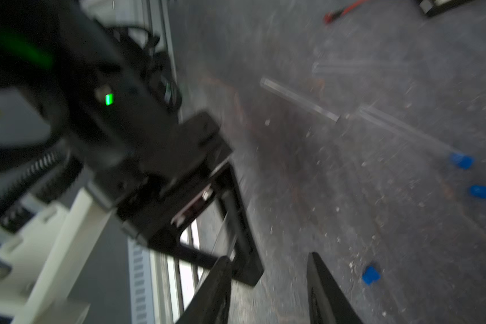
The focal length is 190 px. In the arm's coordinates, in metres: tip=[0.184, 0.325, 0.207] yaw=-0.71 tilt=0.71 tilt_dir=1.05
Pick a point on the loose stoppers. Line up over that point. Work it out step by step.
Loose stoppers: pixel (461, 161)
Spot straight below the gripper: (288, 231)
Offset right in the picture: about 0.246 m
Offset up in the picture: about 0.094 m
Picture right, in the arm's axes = (cos(yaw), sin(yaw)) = (cos(-0.71), sin(-0.71)) = (0.758, -0.652)
Picture up, in the arm's axes = (-sin(yaw), cos(yaw)) = (0.652, 0.758)
Move = offset right * picture right + offset up * picture up = 0.246 * (0.758, -0.652) + 0.094 * (0.652, 0.758) = (0.248, -0.089) m
Target = tip + move = (0.184, 0.325) + (0.248, -0.089) = (0.432, 0.236) m
Distance to move = sqrt(0.248^2 + (-0.089)^2) = 0.263 m
Lined up to begin with (within 0.02 m)? 0.263 >= 0.02, so no
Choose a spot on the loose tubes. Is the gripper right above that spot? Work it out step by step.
Loose tubes: pixel (299, 99)
Spot straight below the gripper: (288, 231)
Offset right in the picture: about 0.024 m
Offset up in the picture: about 0.204 m
Picture right, in the arm's axes = (cos(yaw), sin(yaw)) = (cos(-0.71), sin(-0.71)) = (0.758, -0.652)
Picture up, in the arm's axes = (-sin(yaw), cos(yaw)) = (0.652, 0.758)
Move = offset right * picture right + offset up * picture up = 0.024 * (0.758, -0.652) + 0.204 * (0.652, 0.758) = (0.151, 0.139) m
Target = tip + move = (0.184, 0.325) + (0.151, 0.139) = (0.335, 0.464) m
Distance to move = sqrt(0.151^2 + 0.139^2) = 0.205 m
Lined up (within 0.02 m)? 0.205 >= 0.02, so no
